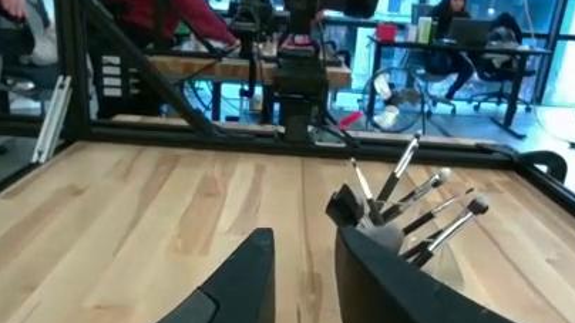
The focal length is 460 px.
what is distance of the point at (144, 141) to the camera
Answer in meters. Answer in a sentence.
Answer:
Its depth is about 0.759 m.
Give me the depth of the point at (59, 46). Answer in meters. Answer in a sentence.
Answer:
I'd estimate 0.708 m.
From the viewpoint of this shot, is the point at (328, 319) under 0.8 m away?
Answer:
yes
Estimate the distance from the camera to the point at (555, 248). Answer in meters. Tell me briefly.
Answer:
0.519 m from the camera.
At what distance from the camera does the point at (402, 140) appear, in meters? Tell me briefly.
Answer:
About 0.837 m.
